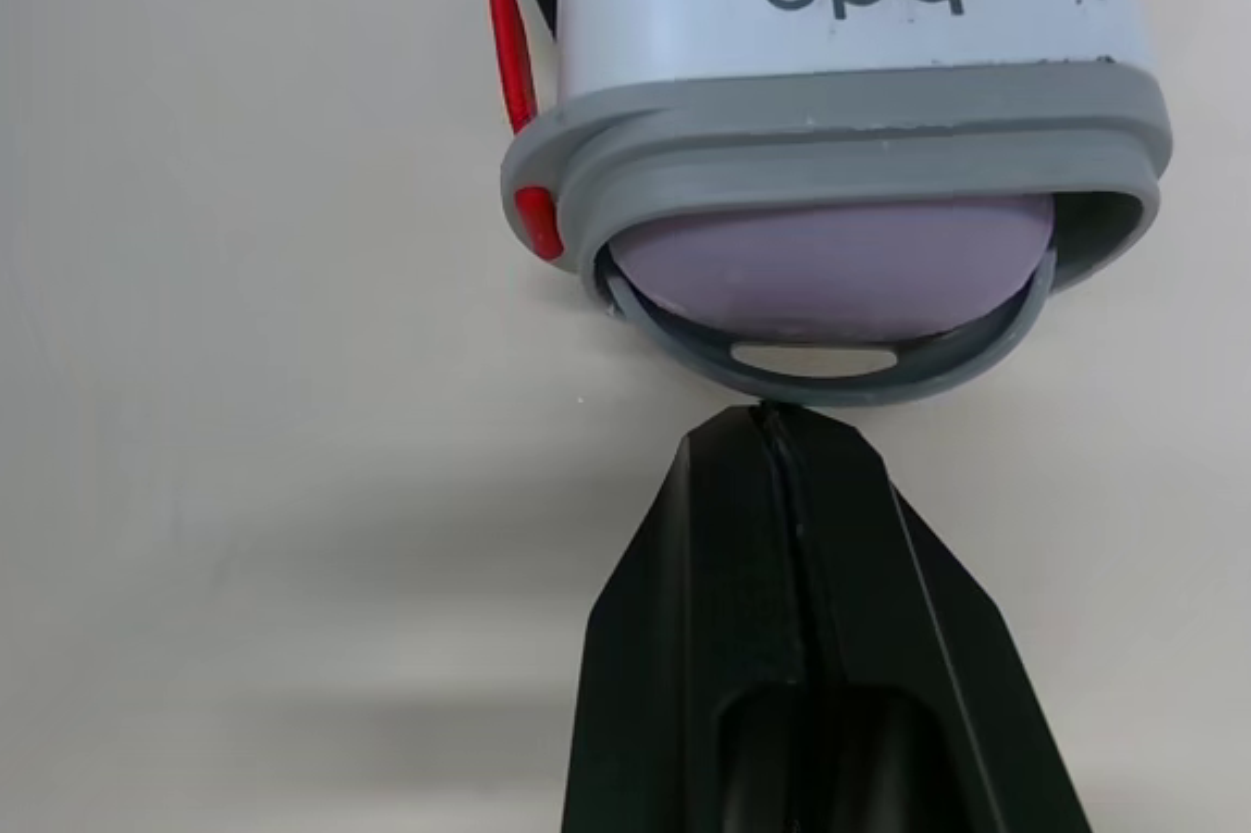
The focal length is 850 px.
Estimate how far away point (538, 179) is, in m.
0.09
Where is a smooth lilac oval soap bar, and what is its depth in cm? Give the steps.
Pixel: (899, 270)
Edge pixels: (636, 287), (1038, 263)
Size in the image = √((1038 - 636)² + (287 - 263)²) = 403 px
True size ≈ 4.2 cm
Distance from the camera = focal length × true size / size in the image = 850 × 4.2 / 403 = 8.9 cm
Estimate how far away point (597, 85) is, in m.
0.08
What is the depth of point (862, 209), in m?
0.08
